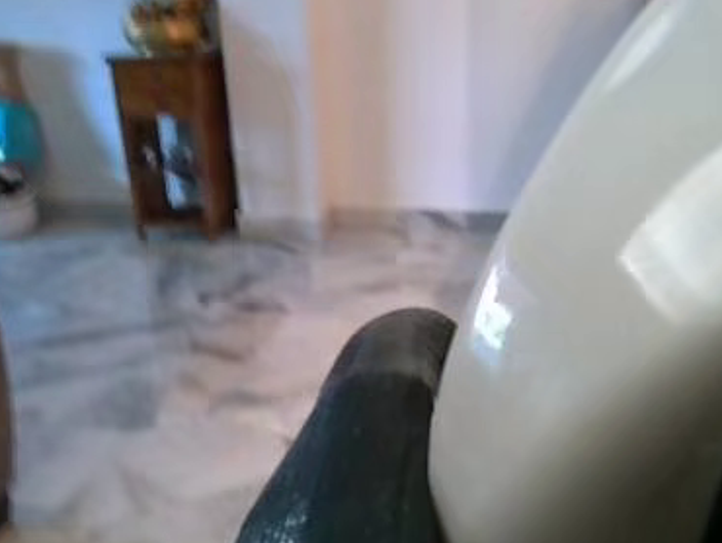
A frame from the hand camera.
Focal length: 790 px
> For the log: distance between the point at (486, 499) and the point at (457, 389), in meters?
0.008 meters
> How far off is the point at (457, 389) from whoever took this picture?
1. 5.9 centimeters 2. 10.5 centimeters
1
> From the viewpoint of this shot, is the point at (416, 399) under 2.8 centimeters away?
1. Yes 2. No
2
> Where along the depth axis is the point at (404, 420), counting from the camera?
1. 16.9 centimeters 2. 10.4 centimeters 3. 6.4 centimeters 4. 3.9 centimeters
3
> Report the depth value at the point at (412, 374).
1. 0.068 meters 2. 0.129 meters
1
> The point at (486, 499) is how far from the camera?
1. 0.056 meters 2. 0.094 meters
1
